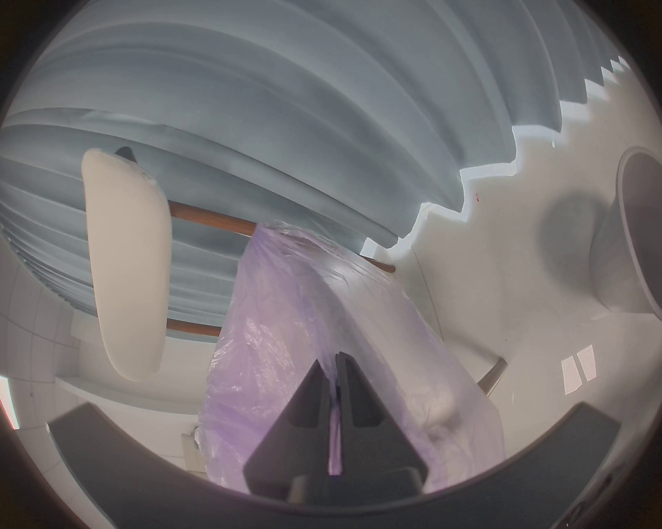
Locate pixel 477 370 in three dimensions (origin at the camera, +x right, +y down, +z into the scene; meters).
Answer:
(0.342, 0.246, 0.305)

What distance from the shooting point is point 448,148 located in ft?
1.17

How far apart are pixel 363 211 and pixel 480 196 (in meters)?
0.34

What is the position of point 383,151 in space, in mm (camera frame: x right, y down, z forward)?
(124, -266, 366)

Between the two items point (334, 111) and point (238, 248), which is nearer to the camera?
point (334, 111)

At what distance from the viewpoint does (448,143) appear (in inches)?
13.49

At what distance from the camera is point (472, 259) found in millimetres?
385

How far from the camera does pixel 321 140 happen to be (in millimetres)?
321

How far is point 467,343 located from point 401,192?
1.431ft

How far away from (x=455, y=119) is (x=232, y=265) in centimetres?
83.1

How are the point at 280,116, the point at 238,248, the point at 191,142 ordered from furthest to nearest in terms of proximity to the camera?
the point at 238,248 → the point at 280,116 → the point at 191,142

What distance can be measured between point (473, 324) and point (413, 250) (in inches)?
11.18

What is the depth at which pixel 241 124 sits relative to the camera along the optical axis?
0.24m

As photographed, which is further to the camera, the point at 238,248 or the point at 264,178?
the point at 238,248

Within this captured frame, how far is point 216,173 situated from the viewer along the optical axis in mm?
332

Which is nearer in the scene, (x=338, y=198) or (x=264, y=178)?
(x=264, y=178)

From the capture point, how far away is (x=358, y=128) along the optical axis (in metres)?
0.32

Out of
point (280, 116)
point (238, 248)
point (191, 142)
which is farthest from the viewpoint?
point (238, 248)

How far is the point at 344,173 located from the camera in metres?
0.37

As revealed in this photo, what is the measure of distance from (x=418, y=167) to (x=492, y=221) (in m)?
0.26

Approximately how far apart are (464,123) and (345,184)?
1.027 feet

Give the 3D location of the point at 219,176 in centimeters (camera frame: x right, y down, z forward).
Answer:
(-25.2, -20.2, 33.8)

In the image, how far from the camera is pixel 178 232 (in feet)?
1.43
